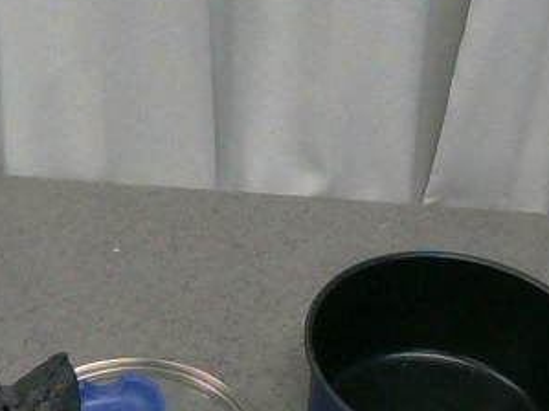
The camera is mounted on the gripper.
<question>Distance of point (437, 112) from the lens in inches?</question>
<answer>25.9 in.</answer>
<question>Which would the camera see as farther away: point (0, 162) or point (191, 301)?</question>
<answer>Point (0, 162).</answer>
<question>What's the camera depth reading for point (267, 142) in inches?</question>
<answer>27.4 in.</answer>
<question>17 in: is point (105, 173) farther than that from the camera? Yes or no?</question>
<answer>Yes.</answer>
